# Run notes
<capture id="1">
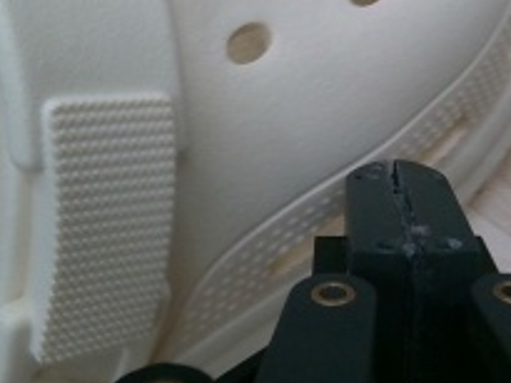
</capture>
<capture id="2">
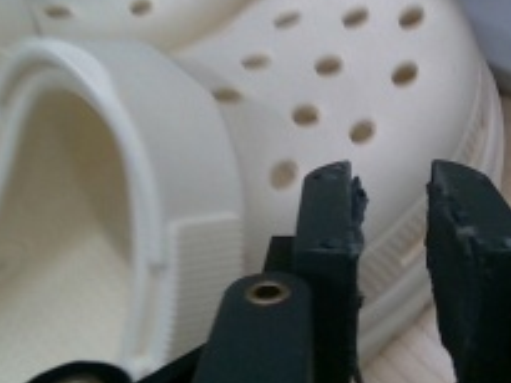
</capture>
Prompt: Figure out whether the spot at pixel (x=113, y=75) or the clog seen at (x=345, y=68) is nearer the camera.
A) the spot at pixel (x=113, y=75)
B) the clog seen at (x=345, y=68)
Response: A

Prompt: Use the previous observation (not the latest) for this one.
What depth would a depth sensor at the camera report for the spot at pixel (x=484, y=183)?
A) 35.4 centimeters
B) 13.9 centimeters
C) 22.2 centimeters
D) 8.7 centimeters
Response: B

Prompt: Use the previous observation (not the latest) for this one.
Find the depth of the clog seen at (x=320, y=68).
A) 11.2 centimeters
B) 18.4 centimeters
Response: A

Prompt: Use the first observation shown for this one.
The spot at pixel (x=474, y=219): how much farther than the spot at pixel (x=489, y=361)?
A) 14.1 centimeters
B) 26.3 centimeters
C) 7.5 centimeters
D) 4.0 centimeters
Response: C

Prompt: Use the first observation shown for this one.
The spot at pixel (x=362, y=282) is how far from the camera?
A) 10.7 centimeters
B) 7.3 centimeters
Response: B

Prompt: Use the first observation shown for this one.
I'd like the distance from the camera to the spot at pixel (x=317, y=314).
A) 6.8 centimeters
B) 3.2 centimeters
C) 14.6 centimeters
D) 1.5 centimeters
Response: A

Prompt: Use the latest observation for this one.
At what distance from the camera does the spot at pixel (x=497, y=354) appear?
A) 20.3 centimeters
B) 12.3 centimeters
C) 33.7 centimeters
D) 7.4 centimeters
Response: D

